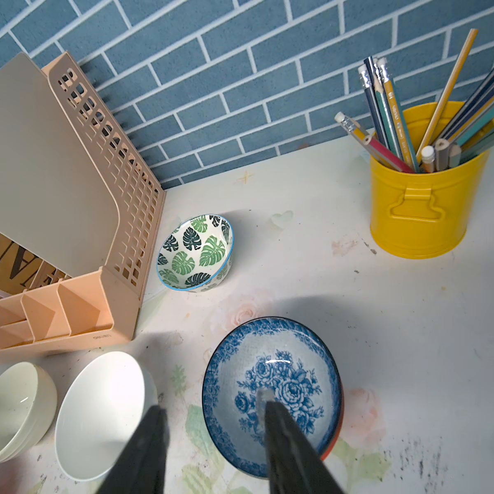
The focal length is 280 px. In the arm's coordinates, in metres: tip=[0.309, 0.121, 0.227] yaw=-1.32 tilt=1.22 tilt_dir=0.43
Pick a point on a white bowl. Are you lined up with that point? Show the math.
White bowl: pixel (112, 393)
Going straight down, the gripper lands at: (317, 477)
Offset right in the image ~ -0.225 m
Offset up in the image ~ 0.081 m
Image right, in the arm's axes = (cos(yaw), sin(yaw)) = (cos(-1.32), sin(-1.32)) = (0.248, -0.969)
Image up, in the arm's axes = (-sin(yaw), cos(yaw)) = (0.969, 0.248)
Move = offset right * image right + offset up * image up = -0.225 * (0.248, -0.969) + 0.081 * (0.969, 0.248) = (0.023, 0.238) m
Target = tip + move = (0.309, 0.121) + (0.023, 0.238) = (0.332, 0.359) m
Length of the move = sqrt(0.023**2 + 0.238**2) = 0.239 m
Lined up (within 0.02 m)? 0.239 >= 0.02, so no
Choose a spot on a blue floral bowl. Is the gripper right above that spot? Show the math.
Blue floral bowl: pixel (274, 355)
Going straight down, the gripper lands at: (317, 477)
Offset right in the image ~ -0.015 m
Offset up in the image ~ 0.091 m
Image right, in the arm's axes = (cos(yaw), sin(yaw)) = (cos(-1.32), sin(-1.32)) = (0.248, -0.969)
Image up, in the arm's axes = (-sin(yaw), cos(yaw)) = (0.969, 0.248)
Move = offset right * image right + offset up * image up = -0.015 * (0.248, -0.969) + 0.091 * (0.969, 0.248) = (0.084, 0.037) m
Target = tip + move = (0.309, 0.121) + (0.084, 0.037) = (0.393, 0.158) m
Length of the move = sqrt(0.084**2 + 0.037**2) = 0.092 m
Lined up (within 0.02 m)? 0.092 >= 0.02, so no
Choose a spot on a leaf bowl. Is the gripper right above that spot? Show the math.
Leaf bowl: pixel (194, 256)
Going straight down, the gripper lands at: (317, 477)
Offset right in the image ~ -0.125 m
Offset up in the image ~ 0.270 m
Image right, in the arm's axes = (cos(yaw), sin(yaw)) = (cos(-1.32), sin(-1.32)) = (0.248, -0.969)
Image up, in the arm's axes = (-sin(yaw), cos(yaw)) = (0.969, 0.248)
Move = offset right * image right + offset up * image up = -0.125 * (0.248, -0.969) + 0.270 * (0.969, 0.248) = (0.231, 0.188) m
Target = tip + move = (0.309, 0.121) + (0.231, 0.188) = (0.540, 0.309) m
Length of the move = sqrt(0.231**2 + 0.188**2) = 0.298 m
Lined up (within 0.02 m)? 0.298 >= 0.02, so no
